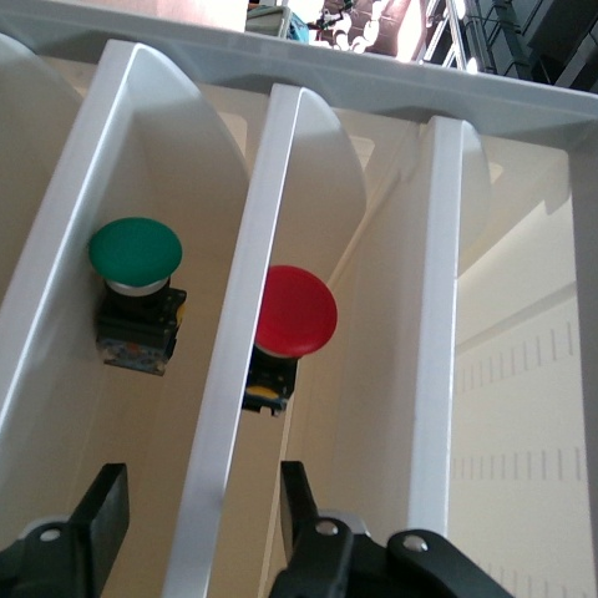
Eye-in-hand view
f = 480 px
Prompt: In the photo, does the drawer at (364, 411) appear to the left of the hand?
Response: No

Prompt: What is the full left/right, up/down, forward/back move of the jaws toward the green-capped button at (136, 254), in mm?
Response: About 31mm left, 79mm up and 44mm forward.

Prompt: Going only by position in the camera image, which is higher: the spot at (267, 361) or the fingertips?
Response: In the camera image, the spot at (267, 361) appears higher than the fingertips.

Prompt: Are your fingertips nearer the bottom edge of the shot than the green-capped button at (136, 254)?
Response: Yes.

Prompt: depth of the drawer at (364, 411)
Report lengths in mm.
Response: Around 204mm.

